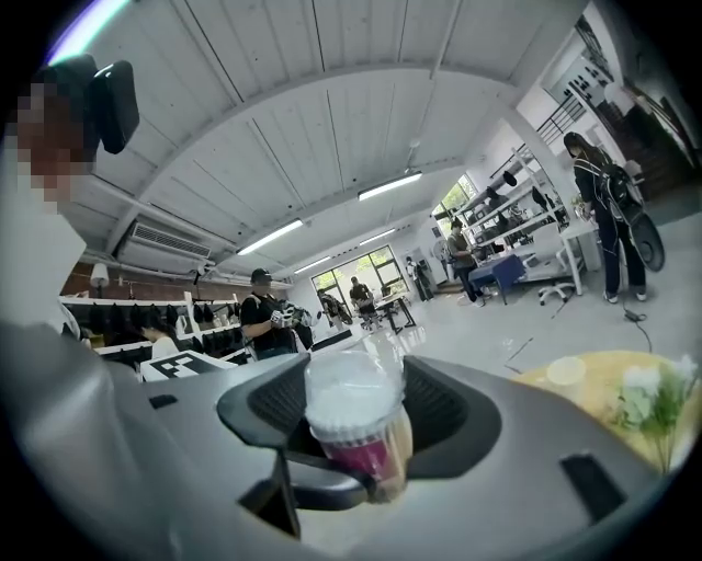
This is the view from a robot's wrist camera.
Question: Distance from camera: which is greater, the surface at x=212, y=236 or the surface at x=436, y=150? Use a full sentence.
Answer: Ranking the surface at x=212, y=236 and the surface at x=436, y=150 by depth, the farther comes out as the surface at x=436, y=150.

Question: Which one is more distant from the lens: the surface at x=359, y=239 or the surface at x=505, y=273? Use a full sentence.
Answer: In this photo, of the surface at x=359, y=239 and the surface at x=505, y=273, the more distant one is the surface at x=359, y=239.

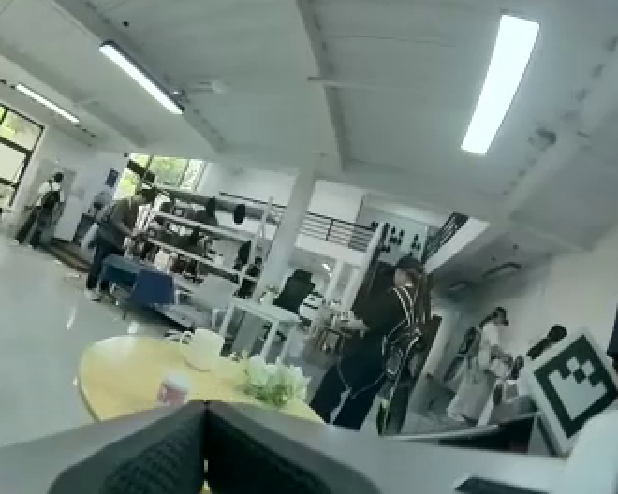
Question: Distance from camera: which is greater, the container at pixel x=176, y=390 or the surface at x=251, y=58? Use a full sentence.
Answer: Ranking the container at pixel x=176, y=390 and the surface at x=251, y=58 by depth, the farther comes out as the surface at x=251, y=58.

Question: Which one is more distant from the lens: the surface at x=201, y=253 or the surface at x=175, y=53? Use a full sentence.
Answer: In this photo, of the surface at x=201, y=253 and the surface at x=175, y=53, the more distant one is the surface at x=201, y=253.

